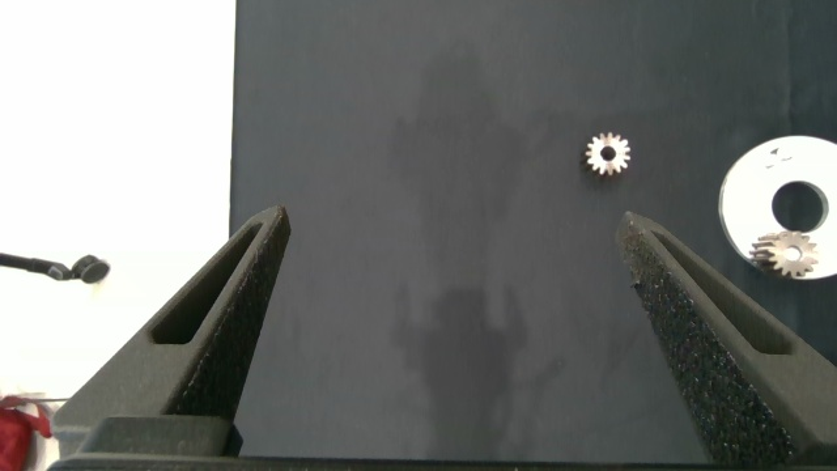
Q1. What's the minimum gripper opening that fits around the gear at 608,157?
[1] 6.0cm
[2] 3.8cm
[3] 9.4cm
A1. 2

